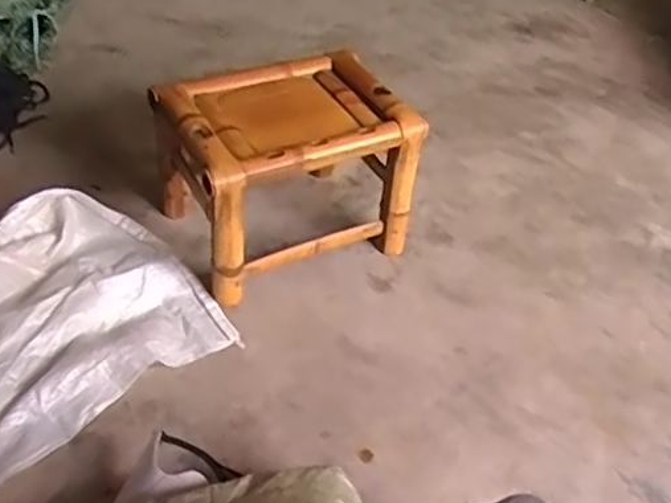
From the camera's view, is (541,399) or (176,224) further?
(176,224)

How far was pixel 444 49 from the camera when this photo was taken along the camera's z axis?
2.002m

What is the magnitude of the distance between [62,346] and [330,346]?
1.324 feet

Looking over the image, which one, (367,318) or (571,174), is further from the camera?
(571,174)

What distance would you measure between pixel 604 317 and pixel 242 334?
0.613m

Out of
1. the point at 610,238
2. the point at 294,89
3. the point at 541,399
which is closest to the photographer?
the point at 541,399

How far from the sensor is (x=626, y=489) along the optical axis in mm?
984

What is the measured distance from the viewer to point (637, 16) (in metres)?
2.251

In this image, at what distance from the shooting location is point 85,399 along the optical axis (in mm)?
995

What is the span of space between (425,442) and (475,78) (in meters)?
1.124

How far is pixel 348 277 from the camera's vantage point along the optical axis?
1239mm

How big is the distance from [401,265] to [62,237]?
0.579 meters

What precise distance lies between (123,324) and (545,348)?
669mm

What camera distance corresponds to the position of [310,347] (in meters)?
1.158

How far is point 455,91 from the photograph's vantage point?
71.71 inches

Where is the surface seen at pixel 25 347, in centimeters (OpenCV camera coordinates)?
(-44.2, 13.7, 103.6)

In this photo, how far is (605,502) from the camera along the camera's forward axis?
963mm

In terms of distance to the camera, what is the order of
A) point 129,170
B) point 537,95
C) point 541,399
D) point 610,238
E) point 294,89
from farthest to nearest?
point 537,95, point 129,170, point 610,238, point 294,89, point 541,399

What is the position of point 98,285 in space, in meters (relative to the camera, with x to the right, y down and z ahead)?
(-0.366, 0.052, 1.127)

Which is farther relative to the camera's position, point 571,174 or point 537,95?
point 537,95

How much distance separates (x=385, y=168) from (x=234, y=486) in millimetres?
601

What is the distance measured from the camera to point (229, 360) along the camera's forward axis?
1.106m

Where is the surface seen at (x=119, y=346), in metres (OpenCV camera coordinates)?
(-0.308, 0.135, 1.040)
